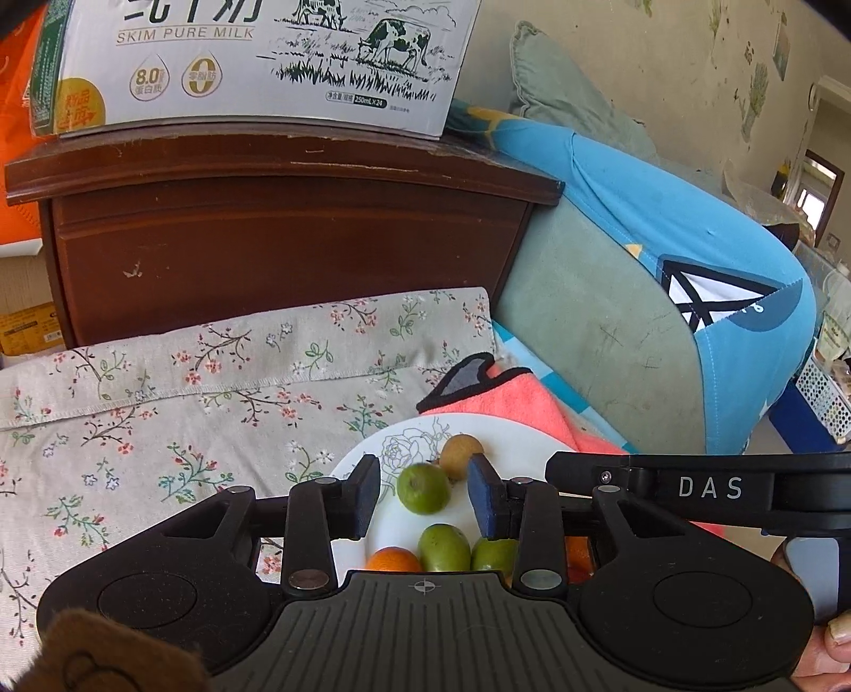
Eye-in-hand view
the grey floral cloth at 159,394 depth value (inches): 9.3
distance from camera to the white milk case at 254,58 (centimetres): 20.4
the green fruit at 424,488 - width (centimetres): 2.9
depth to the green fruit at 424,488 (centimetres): 21.0
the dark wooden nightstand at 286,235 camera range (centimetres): 27.1
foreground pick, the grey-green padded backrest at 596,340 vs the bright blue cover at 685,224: bright blue cover
